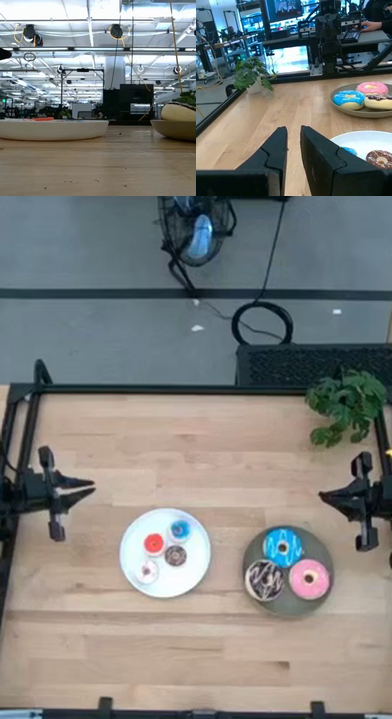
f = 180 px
Before approaching the brown donut at (383, 158), how far must I move horizontally and vertically to be lined up (mm)? No need to be exact. Reply in plain English.
For the TCP to aim directly at the brown donut at (383, 158), the required in-plane correction is 157 millimetres right and 123 millimetres down.
